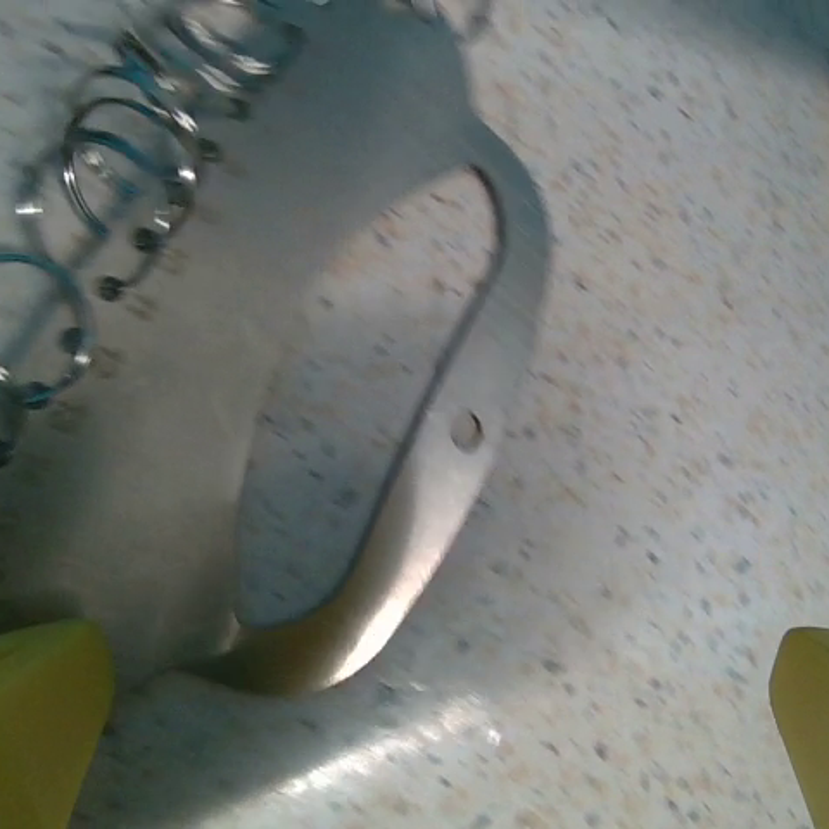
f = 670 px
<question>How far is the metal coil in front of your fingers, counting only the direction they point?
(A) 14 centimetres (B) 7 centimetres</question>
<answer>(B) 7 centimetres</answer>
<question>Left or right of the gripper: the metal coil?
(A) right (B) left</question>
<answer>(B) left</answer>
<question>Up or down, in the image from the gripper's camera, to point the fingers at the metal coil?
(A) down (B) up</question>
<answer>(B) up</answer>
